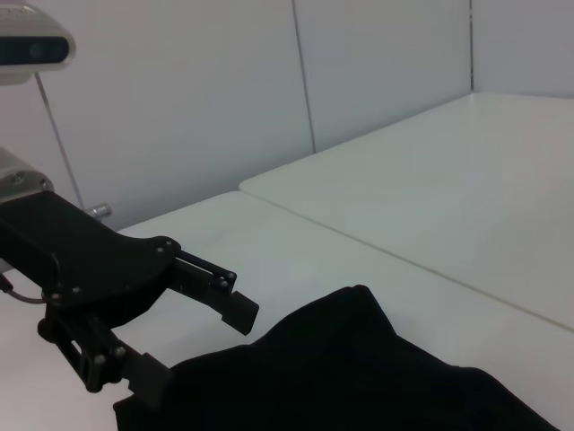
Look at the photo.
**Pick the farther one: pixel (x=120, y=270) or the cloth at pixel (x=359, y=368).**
the cloth at pixel (x=359, y=368)

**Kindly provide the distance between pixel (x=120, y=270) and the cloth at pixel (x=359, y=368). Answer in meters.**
I get 0.196 m.

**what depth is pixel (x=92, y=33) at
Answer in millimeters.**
729 mm from the camera.

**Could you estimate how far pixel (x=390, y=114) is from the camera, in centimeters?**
Looks like 103.0 cm.

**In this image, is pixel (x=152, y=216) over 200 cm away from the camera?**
no

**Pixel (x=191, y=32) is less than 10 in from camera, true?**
no

